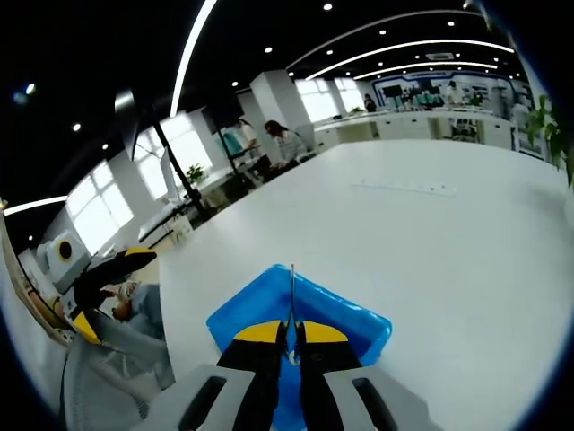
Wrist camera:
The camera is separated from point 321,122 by 4.781 metres.
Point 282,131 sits 1.923 metres from the camera.
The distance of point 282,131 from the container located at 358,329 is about 2.141 metres.
